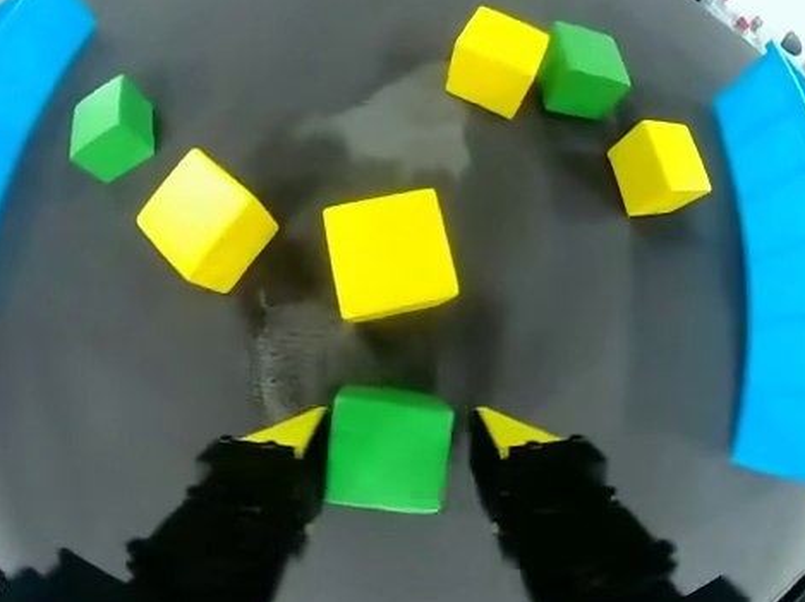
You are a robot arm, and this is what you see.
Would you say the yellow cube at [390, 251] is wider than 1.5 centimetres? Write 1 for yes and 0 for no. 1
Based on this photo, what's the distance between the yellow cube at [390, 251] and the green cube at [390, 451] in centimeters? Spell it out. Five centimetres.
Say the depth of the yellow cube at [390, 251]. Report lengths in centimeters. Spell it out. Nine centimetres.
